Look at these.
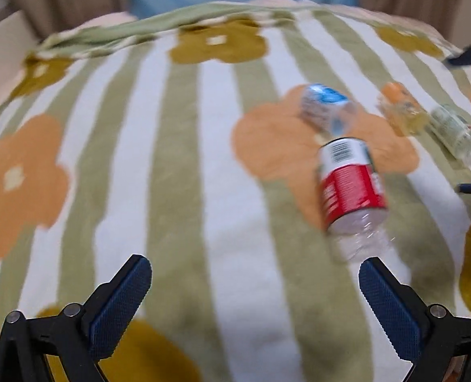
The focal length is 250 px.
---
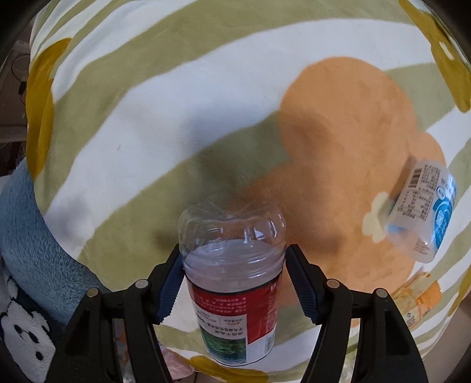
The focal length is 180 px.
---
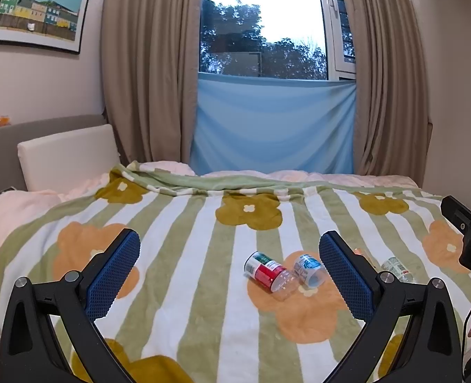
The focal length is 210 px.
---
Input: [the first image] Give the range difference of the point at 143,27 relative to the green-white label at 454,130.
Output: 32.3 cm
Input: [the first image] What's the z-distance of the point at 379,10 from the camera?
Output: 84.4 cm
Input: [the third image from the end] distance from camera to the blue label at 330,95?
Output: 32.3 cm
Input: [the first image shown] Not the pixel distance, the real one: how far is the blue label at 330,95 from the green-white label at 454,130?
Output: 22.6 cm
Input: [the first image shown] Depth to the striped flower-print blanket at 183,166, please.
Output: 33.7 cm
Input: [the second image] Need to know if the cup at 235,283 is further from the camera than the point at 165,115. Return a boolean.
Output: False
